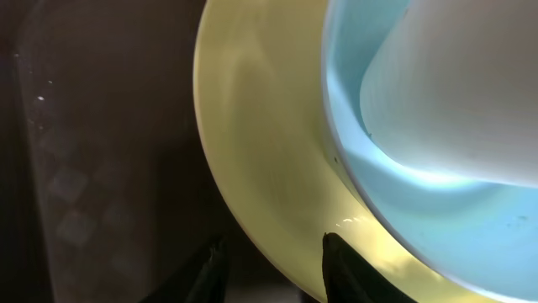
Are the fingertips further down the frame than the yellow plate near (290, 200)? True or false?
True.
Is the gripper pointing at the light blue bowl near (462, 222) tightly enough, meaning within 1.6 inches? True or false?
False.
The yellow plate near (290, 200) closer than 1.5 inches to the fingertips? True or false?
True.
